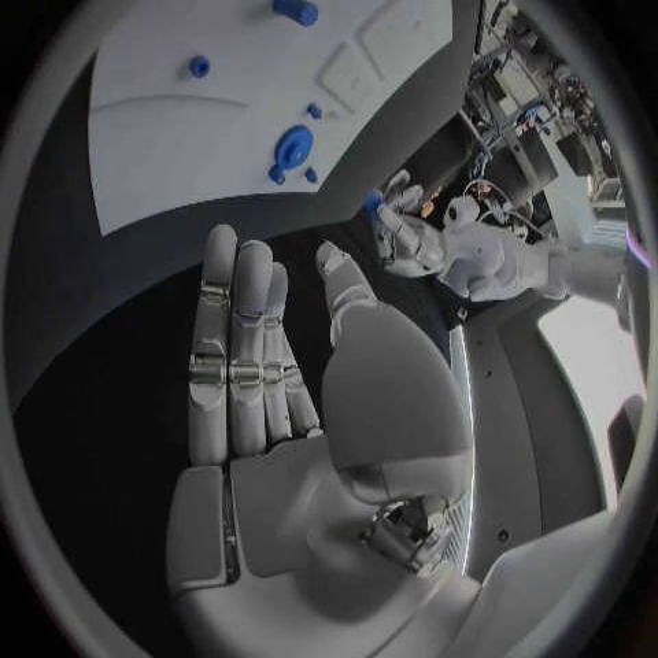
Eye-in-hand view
Comparing the spot at pixel (167, 273) and the spot at pixel (252, 143), the smaller distance from the camera belongs to the spot at pixel (252, 143).
A string stretched from the spot at pixel (363, 251) to the spot at pixel (376, 172) would measure 96.4 cm.
Looking through the camera, the spot at pixel (479, 352) is about 185.2 cm away.
